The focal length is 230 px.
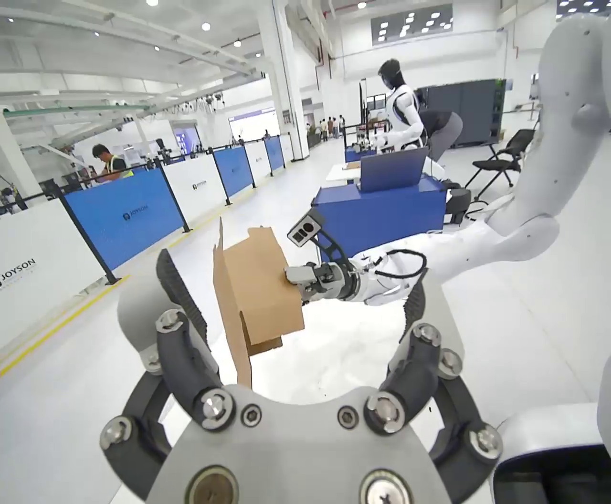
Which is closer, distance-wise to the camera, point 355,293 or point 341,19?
point 355,293

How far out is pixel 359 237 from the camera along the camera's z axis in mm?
1181

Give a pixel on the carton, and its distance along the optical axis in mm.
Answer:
(258, 286), 264 mm

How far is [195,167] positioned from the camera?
3.853m

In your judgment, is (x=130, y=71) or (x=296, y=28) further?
(x=296, y=28)

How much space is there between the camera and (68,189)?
7.182 feet

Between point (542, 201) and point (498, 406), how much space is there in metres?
1.016

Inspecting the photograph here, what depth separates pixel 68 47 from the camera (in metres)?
3.682

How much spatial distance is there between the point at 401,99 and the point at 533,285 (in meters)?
1.734

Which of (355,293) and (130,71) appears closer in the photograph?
(355,293)

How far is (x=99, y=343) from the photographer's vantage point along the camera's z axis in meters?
1.625

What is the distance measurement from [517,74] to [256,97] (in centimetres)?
672.8

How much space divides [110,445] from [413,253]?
17.43 inches

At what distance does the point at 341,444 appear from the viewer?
5.4cm

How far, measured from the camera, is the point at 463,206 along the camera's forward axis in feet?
7.254

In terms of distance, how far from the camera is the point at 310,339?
0.591 metres

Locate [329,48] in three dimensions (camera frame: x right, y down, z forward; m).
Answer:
(0.983, -6.534, 6.802)

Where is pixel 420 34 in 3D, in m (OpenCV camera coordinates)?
(3.388, -6.193, 5.805)
